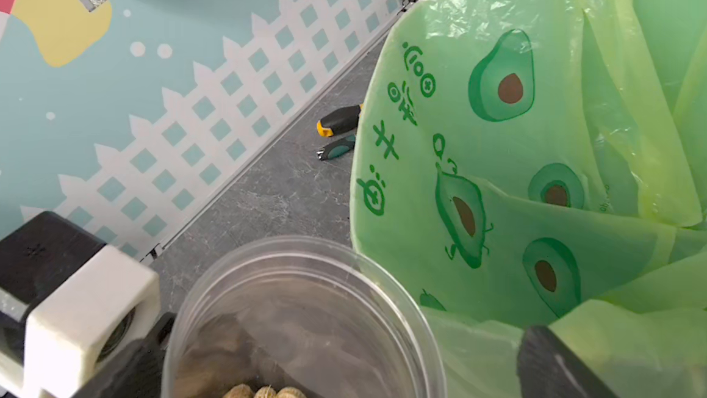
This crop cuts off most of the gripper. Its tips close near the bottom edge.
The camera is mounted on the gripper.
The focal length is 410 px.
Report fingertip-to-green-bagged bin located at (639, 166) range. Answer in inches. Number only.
11.6
